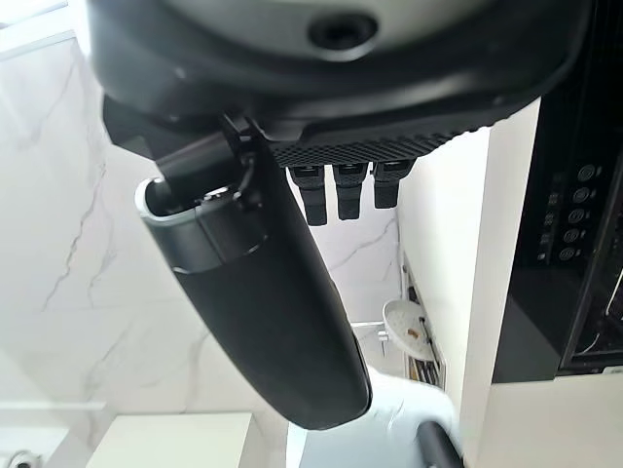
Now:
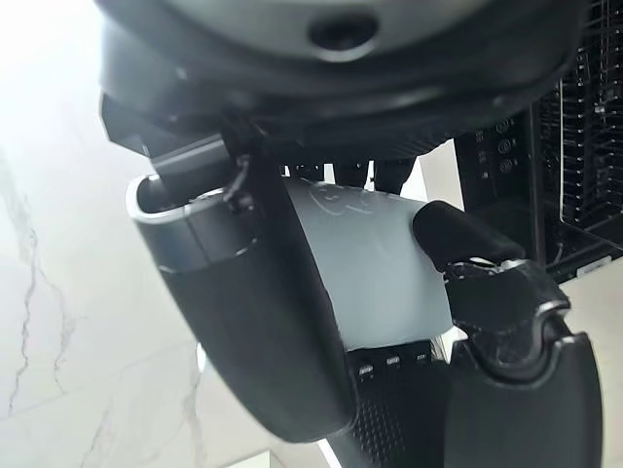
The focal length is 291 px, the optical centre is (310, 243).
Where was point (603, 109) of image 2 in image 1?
out of view
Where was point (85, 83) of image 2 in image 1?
hidden
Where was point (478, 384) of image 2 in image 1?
out of view
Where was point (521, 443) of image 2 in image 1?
out of view
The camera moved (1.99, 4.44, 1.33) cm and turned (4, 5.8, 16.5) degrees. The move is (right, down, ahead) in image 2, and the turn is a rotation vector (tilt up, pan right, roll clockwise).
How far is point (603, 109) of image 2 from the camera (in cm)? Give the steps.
In image 1: out of view, so can't triangulate
Depth by eye ~ 34.0 cm
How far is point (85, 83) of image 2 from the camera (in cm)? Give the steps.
In image 1: hidden, so can't triangulate
Depth by eye ~ 66.2 cm
